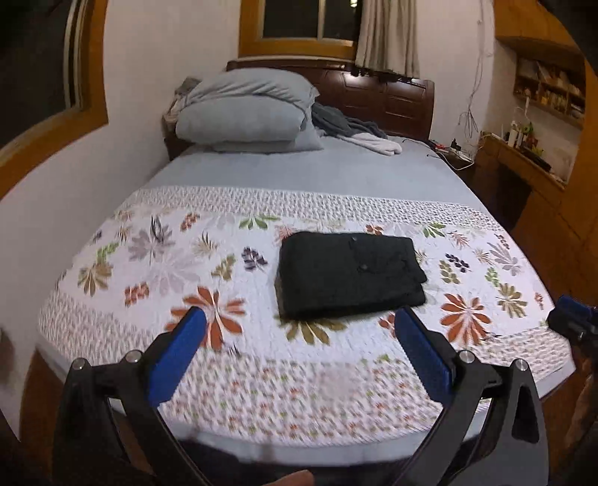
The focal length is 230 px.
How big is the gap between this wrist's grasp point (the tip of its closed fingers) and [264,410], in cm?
30.8

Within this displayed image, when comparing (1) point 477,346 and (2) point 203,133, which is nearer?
(1) point 477,346

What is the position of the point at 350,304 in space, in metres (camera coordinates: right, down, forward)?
(0.096, 0.111, 0.430)

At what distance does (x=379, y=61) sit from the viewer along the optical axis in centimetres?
129.2

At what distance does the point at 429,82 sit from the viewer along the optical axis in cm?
140.2

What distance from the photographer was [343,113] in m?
1.636

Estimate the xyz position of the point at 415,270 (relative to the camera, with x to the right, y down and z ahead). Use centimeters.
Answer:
(27.2, 5.6, 49.4)

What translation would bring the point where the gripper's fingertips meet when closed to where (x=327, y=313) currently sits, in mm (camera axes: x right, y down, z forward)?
(55, 98, 314)

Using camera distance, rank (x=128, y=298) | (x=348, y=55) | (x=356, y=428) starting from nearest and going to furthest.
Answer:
(x=356, y=428), (x=128, y=298), (x=348, y=55)

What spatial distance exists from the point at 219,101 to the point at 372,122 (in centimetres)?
99.2

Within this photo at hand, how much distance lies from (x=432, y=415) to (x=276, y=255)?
1.765ft

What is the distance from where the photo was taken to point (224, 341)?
0.405 metres

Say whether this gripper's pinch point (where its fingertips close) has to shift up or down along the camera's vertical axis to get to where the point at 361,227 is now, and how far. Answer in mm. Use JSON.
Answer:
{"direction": "up", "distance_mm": 99}

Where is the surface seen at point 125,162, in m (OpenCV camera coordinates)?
(-1.224, -0.593, 1.183)

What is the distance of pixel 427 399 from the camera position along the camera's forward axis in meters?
0.318

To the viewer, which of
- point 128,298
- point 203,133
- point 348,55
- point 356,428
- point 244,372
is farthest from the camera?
point 348,55

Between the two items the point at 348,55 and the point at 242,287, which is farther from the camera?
the point at 348,55

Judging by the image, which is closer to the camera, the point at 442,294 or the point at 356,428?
the point at 356,428

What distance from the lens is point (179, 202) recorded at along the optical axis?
2.547ft

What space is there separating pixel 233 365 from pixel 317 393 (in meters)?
0.161

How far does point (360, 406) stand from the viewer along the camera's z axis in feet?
1.062

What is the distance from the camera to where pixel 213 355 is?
1.245 ft

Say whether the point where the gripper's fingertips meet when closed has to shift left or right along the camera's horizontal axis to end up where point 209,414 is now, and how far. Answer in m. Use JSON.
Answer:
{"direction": "left", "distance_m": 0.156}

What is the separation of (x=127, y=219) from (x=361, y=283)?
0.821 m

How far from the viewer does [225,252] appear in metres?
0.603

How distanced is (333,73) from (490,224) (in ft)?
5.218

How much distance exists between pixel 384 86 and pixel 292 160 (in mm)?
1233
